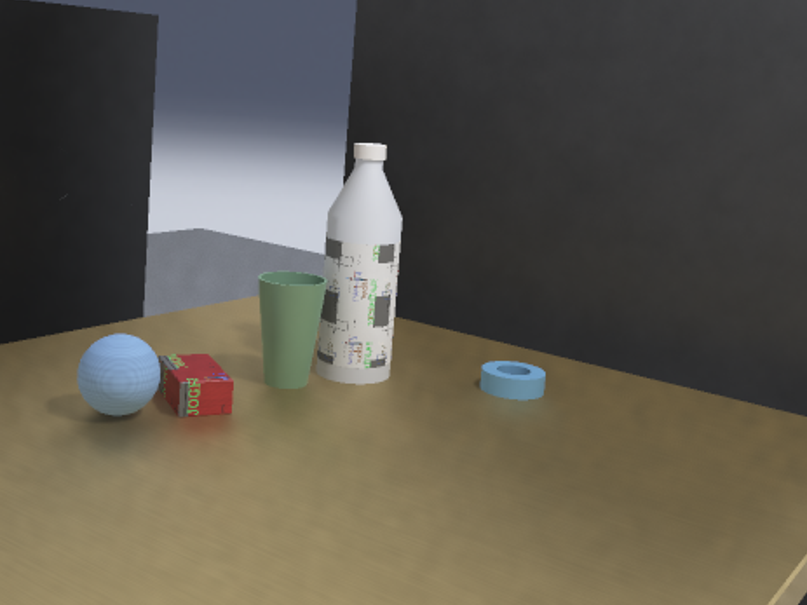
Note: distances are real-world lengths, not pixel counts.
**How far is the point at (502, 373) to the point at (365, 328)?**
13 centimeters

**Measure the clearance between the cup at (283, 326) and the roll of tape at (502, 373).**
16 centimeters

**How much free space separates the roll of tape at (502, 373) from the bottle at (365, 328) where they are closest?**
9 centimeters

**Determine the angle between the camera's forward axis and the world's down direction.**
77 deg

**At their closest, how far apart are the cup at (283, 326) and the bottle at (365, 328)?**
1 centimeter

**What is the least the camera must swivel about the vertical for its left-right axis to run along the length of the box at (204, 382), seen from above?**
64 deg

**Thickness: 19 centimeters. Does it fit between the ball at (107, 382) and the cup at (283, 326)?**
No

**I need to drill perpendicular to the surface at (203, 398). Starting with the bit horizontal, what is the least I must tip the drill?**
0 deg

